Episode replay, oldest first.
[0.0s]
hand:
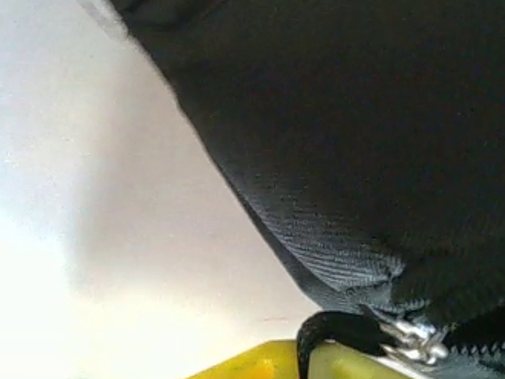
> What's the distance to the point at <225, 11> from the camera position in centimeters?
26.6 cm
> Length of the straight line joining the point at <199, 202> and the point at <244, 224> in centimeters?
2.9 cm
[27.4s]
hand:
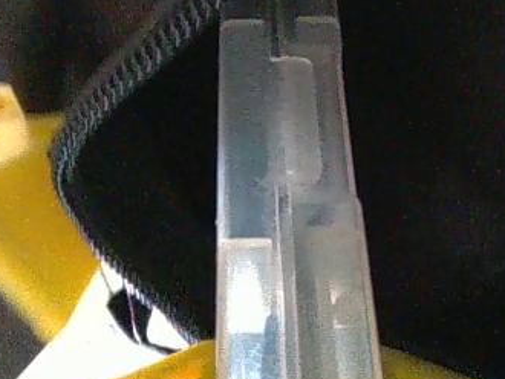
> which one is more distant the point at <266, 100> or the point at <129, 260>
the point at <129, 260>
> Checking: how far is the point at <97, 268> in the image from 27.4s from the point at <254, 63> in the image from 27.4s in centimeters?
5.2 cm
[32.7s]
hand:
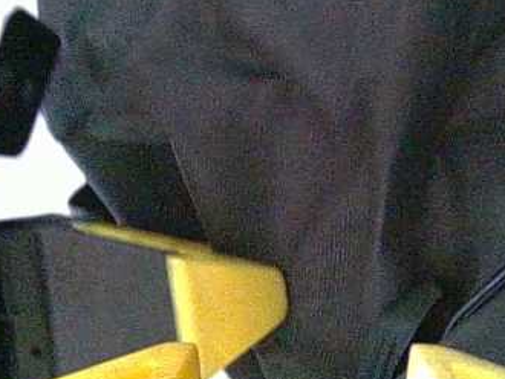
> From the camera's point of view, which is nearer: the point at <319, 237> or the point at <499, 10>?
the point at <499, 10>
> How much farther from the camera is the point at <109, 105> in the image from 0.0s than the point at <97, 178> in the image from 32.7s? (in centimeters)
8.9 cm
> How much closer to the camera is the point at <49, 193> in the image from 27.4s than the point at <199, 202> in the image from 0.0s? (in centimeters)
18.5 cm
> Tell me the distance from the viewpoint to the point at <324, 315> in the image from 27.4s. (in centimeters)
7.0 cm
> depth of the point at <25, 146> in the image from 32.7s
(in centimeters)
19.5 cm
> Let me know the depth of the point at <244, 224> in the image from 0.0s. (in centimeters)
27.4 cm
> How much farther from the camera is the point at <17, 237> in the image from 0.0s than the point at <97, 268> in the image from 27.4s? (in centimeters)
27.4 cm
